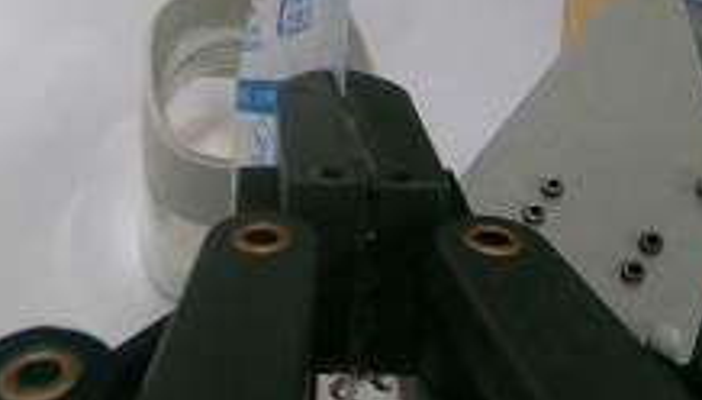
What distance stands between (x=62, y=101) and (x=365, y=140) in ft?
0.856

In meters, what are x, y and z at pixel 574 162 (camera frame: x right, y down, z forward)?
(0.046, -0.008, 0.151)

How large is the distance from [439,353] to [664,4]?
0.108m

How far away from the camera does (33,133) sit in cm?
30.4

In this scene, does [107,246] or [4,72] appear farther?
[4,72]

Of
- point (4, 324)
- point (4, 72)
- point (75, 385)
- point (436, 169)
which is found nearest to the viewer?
point (75, 385)

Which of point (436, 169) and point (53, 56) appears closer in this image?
point (436, 169)

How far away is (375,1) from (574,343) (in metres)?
0.366

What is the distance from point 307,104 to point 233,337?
0.055 meters

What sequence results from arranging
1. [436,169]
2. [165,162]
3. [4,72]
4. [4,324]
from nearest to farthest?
[436,169], [165,162], [4,324], [4,72]

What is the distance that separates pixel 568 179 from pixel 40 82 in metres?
0.262

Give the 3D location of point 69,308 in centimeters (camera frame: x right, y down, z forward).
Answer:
(-11.0, 4.2, 26.8)

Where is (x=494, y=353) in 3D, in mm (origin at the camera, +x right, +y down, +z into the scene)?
(13, 14, 66)

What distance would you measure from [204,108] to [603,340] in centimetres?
28.4

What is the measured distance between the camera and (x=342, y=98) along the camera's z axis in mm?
117

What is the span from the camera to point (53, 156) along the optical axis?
301 mm

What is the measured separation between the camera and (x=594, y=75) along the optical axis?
0.501 feet

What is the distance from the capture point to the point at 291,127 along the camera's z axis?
0.100 meters

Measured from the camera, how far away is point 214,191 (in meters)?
0.209

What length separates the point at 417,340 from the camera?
0.091m

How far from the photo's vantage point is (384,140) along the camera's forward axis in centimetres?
9.9

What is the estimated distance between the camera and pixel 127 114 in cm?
32.2

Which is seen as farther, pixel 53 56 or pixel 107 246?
pixel 53 56
